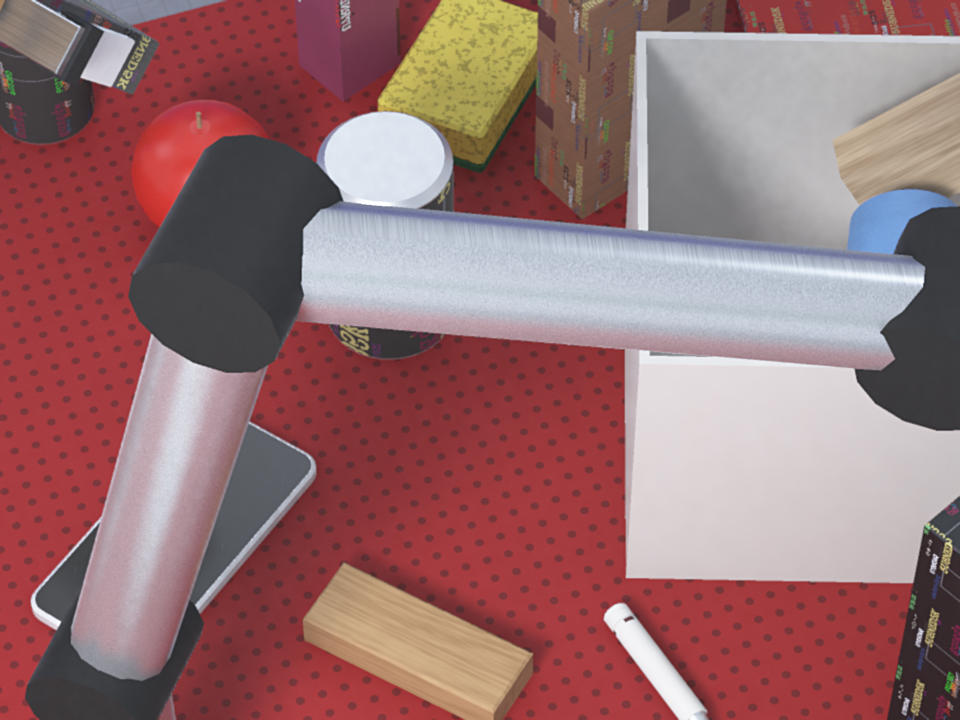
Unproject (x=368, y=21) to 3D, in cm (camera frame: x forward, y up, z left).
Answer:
(169.1, 18.0, 5.9)

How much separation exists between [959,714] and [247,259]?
51.8 cm

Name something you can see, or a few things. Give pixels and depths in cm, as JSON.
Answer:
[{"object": "sponge", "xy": [468, 75], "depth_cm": 169.1}]

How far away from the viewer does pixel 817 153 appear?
62.24 inches

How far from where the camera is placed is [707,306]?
108.5 centimetres

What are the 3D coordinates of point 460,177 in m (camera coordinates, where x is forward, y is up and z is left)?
(1.689, 0.097, 0.010)

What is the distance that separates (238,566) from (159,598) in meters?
0.305

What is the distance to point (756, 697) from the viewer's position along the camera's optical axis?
1.493 metres

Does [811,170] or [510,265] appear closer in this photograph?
[510,265]

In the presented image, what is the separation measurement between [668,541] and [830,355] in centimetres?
41.5

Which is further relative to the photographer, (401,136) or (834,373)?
(401,136)

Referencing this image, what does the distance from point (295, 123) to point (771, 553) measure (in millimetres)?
379

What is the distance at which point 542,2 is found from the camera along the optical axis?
1.580m

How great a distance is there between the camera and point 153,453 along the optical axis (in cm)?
114.3

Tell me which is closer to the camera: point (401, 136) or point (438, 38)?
point (401, 136)

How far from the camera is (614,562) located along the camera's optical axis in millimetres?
1540

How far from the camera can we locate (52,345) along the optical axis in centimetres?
162.1

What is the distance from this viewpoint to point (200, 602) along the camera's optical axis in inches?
59.73
